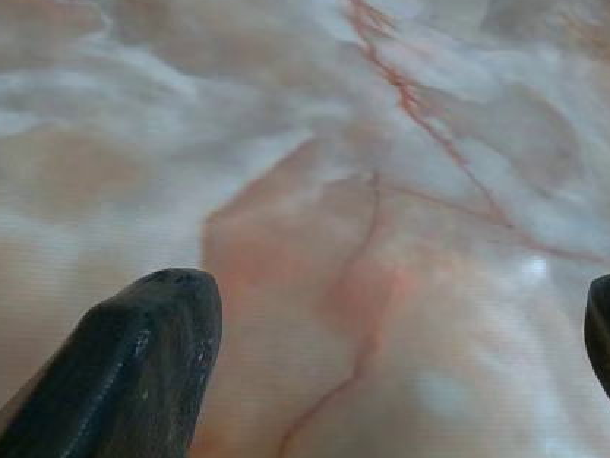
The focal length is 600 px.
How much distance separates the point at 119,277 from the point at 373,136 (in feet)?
0.334

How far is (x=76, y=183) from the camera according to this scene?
0.515 ft

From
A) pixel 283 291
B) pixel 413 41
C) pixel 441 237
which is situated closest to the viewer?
pixel 283 291

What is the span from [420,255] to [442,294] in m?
0.014

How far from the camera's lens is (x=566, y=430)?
13.6cm

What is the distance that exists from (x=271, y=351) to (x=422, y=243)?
0.199 feet

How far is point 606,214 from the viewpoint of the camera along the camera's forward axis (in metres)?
0.206

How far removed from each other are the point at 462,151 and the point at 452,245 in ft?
0.170

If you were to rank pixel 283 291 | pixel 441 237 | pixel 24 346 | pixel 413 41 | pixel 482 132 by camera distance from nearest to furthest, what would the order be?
pixel 24 346
pixel 283 291
pixel 441 237
pixel 482 132
pixel 413 41

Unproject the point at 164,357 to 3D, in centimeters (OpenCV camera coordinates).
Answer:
(-1.8, 1.6, 7.7)

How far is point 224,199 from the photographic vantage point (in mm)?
165

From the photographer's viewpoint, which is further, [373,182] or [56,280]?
[373,182]

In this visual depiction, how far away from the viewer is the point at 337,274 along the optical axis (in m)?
0.155

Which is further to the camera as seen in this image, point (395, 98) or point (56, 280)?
point (395, 98)

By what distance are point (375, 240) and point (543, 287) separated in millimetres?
53

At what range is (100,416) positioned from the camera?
0.062 meters

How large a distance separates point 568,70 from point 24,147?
0.815 ft

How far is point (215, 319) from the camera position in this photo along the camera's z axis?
0.104 metres

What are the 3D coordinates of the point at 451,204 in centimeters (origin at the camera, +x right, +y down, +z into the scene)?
(4.7, -0.8, 18.8)

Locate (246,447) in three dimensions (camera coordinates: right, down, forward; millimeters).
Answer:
(-11, 43, 117)

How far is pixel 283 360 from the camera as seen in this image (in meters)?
0.133

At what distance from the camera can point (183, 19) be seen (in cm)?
22.9

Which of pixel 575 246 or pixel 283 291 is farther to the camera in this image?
pixel 575 246
